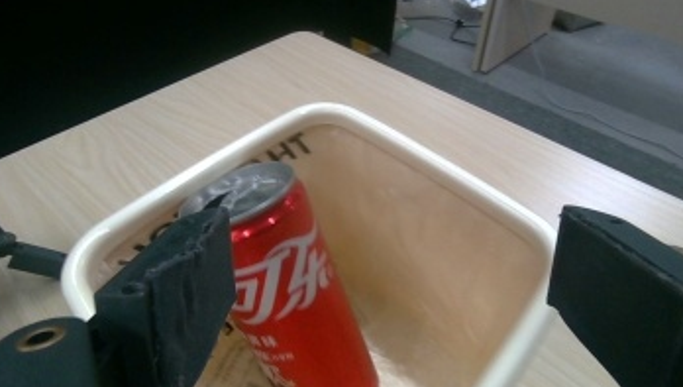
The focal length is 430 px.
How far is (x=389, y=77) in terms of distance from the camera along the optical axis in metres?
0.535

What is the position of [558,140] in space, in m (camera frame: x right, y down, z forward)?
(0.737, -0.180, 1.426)

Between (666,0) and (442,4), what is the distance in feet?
3.705

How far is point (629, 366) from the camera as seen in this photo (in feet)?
0.236

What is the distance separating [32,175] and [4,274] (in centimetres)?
11.9

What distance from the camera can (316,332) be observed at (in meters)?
0.199

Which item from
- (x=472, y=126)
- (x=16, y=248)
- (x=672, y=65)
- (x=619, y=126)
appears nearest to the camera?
(x=16, y=248)

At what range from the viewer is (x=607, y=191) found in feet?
1.284

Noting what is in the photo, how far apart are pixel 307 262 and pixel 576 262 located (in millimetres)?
120

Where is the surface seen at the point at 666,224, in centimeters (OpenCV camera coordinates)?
(28.3, 2.7, 36.1)

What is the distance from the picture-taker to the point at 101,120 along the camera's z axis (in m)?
0.481

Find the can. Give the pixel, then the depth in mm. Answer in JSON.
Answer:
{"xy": [291, 295], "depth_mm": 187}

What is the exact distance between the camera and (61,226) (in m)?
0.374

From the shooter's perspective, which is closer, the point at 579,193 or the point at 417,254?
the point at 417,254

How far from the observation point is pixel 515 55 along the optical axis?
5.978 feet

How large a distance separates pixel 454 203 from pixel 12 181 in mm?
426

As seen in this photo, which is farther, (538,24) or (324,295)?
(538,24)

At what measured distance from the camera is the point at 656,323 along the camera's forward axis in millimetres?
66
